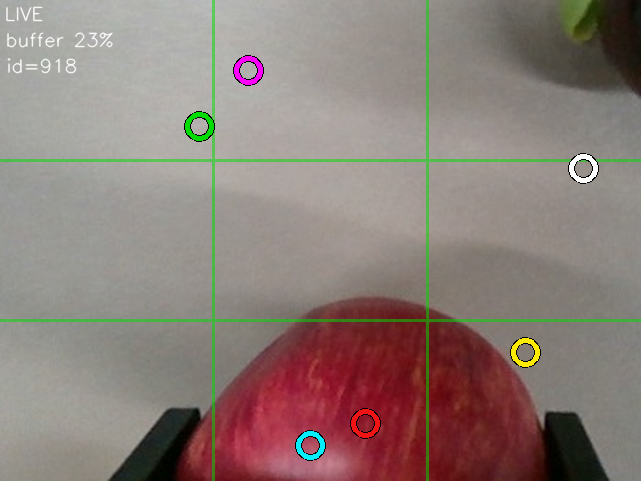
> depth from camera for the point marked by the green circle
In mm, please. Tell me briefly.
199 millimetres, roughly.
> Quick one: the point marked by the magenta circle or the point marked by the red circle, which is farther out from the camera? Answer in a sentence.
The point marked by the magenta circle is more distant.
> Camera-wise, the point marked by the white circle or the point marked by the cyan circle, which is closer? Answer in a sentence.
The point marked by the cyan circle is nearer.
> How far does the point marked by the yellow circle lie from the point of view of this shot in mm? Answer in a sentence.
I'd say 209 millimetres.
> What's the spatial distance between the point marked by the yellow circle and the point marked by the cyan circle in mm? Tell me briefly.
Estimated: 115 millimetres.
